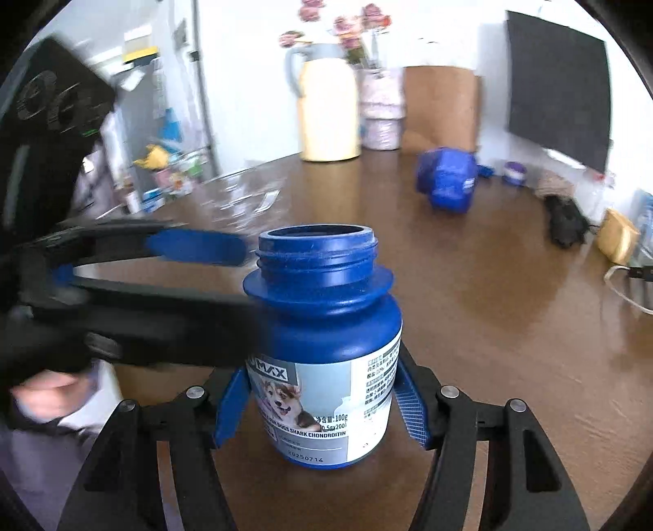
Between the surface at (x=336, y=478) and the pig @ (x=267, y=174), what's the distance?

I can't spot any pig.

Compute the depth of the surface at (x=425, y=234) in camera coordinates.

Roughly 27.0 cm.

